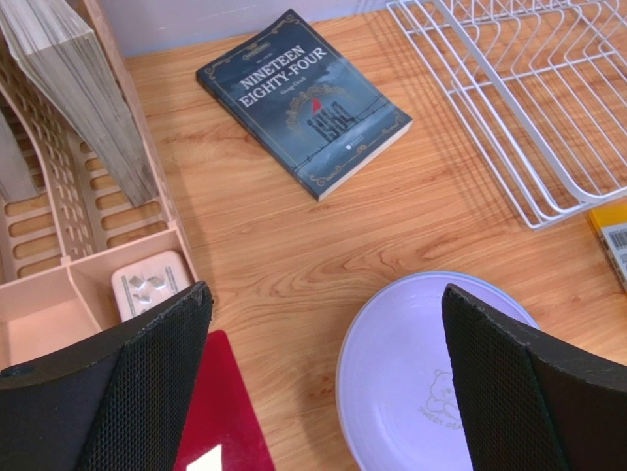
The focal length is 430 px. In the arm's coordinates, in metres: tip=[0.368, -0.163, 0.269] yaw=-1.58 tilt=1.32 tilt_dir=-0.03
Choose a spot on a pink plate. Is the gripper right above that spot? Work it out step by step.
Pink plate: pixel (396, 393)
Where the gripper would land: (301, 383)
Gap right in the picture ≈ 0.084 m
Gap up in the picture ≈ -0.007 m
Picture right, in the arm's axes = (cos(yaw), sin(yaw)) = (cos(-1.58), sin(-1.58)) = (-0.009, -1.000)
Picture up, in the arm's axes = (-sin(yaw), cos(yaw)) = (1.000, -0.009)
Move = gap right × picture right + gap up × picture up = 0.084 × (-0.009, -1.000) + (-0.007) × (1.000, -0.009) = (-0.008, -0.084) m
Target = tip + move = (0.368, -0.163) + (-0.008, -0.084) = (0.360, -0.247) m
Length of the move = √((-0.008)² + (-0.084)²) = 0.084 m
Lined up (within 0.02 m)? 0.084 ≥ 0.02, so no
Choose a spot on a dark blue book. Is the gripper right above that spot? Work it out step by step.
Dark blue book: pixel (291, 89)
Where the gripper would land: (301, 383)
Gap right in the picture ≈ -0.024 m
Gap up in the picture ≈ 0.317 m
Picture right, in the arm's axes = (cos(yaw), sin(yaw)) = (cos(-1.58), sin(-1.58)) = (-0.009, -1.000)
Picture up, in the arm's axes = (-sin(yaw), cos(yaw)) = (1.000, -0.009)
Move = gap right × picture right + gap up × picture up = -0.024 × (-0.009, -1.000) + 0.317 × (1.000, -0.009) = (0.317, 0.021) m
Target = tip + move = (0.368, -0.163) + (0.317, 0.021) = (0.685, -0.142) m
Length of the move = √(0.317² + 0.021²) = 0.318 m
Lined up (within 0.02 m)? 0.318 ≥ 0.02, so no
